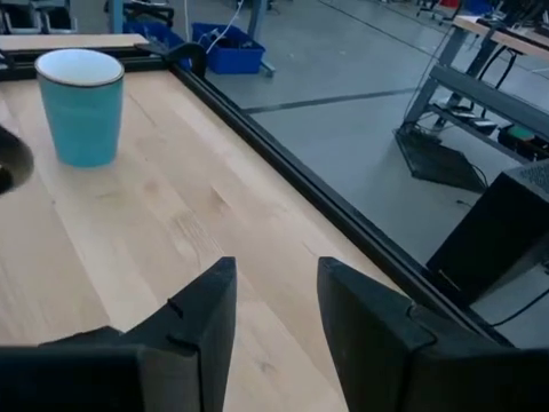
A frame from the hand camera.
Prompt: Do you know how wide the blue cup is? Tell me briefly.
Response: The width of the blue cup is 83 mm.

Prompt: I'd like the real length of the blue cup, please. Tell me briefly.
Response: Along its longest axis, the blue cup measures 137 mm.

